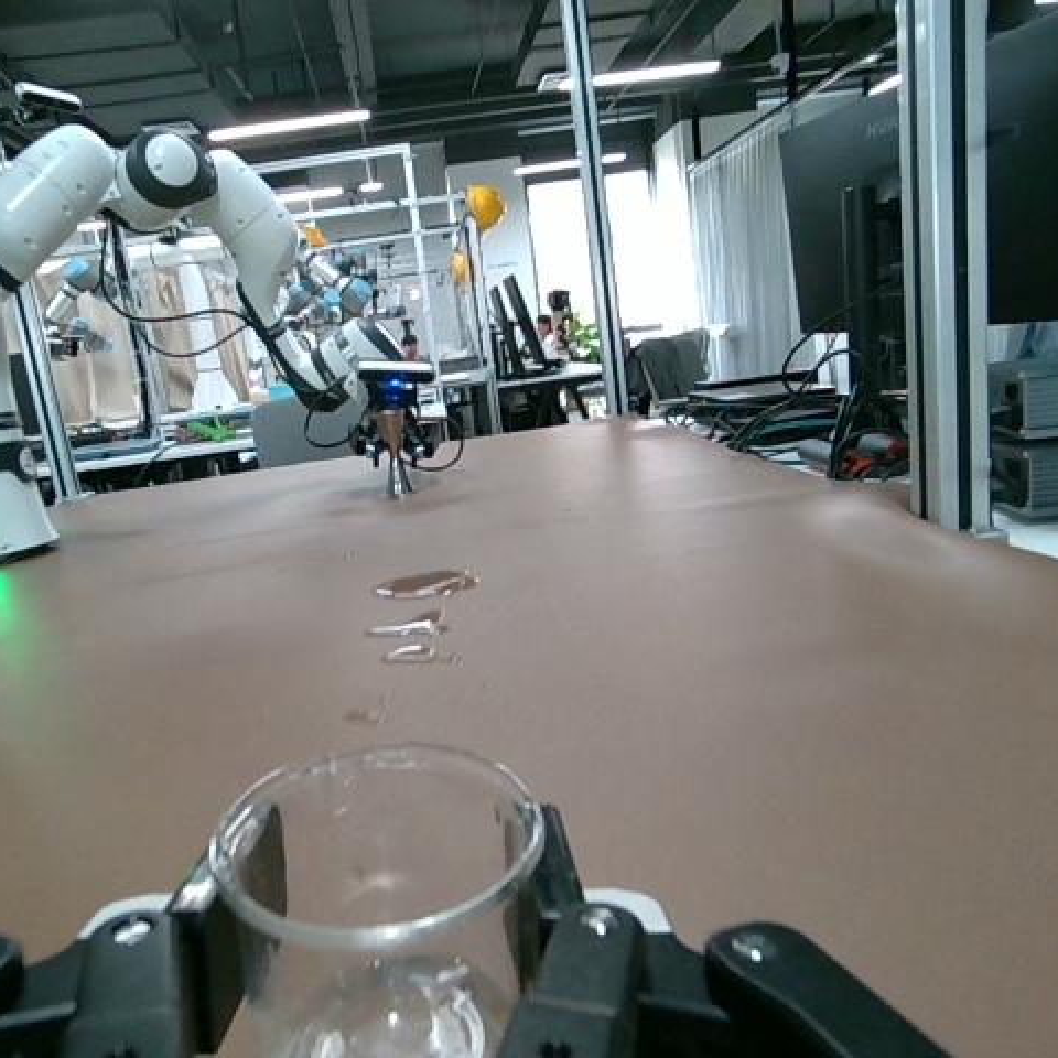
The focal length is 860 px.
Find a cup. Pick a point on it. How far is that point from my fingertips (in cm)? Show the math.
Where the fingertips would meet: pixel (397, 843), depth: about 16.4 cm
Cup: pixel (382, 946), depth: about 11.4 cm
Forward = object depth - fingertip depth = 11.4 - 16.4 = -5.0 cm
Right of the fingertips: about 0.1 cm
Down from the fingertips: about -0.4 cm
Total distance = sqrt(forward^2 + right^2 + down^2) = sqrt((-5.0)^2 + 0.1^2 + (-0.4)^2) = 5.0 cm
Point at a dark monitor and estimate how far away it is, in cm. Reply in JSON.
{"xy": [1052, 247], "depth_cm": 93.5}
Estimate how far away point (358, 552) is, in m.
0.885
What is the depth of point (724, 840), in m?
0.314
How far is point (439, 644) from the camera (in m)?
0.572
